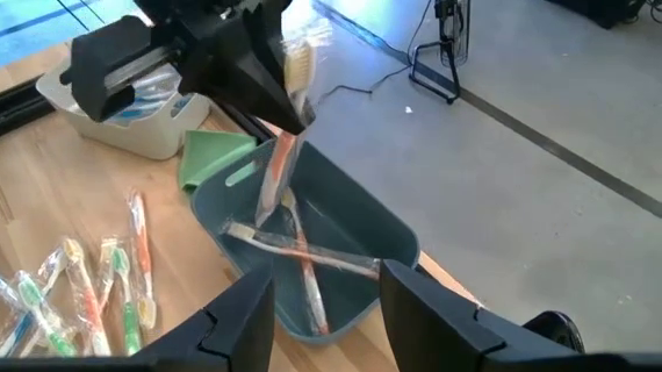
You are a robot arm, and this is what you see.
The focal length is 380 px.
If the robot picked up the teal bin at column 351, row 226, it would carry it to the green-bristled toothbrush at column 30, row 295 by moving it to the left in the frame.
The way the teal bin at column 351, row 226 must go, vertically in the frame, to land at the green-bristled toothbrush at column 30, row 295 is down.
